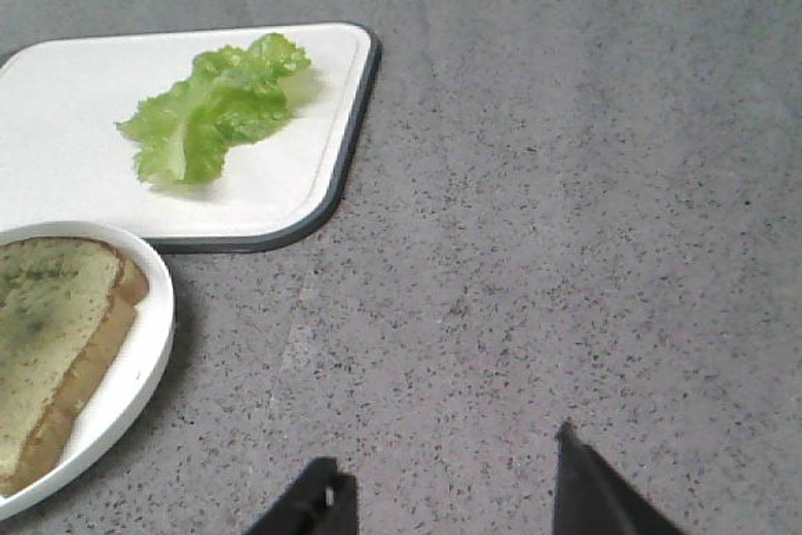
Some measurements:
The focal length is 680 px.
fingertips to the lettuce, full move in tool frame pls
Use m.
0.141 to the left / 0.044 up / 0.370 forward
What's the camera depth reading for the bread? Use m. Number only.
0.346
how much do we shift the wrist sideways to center the fingers on the bread
Use m.
0.189 to the left
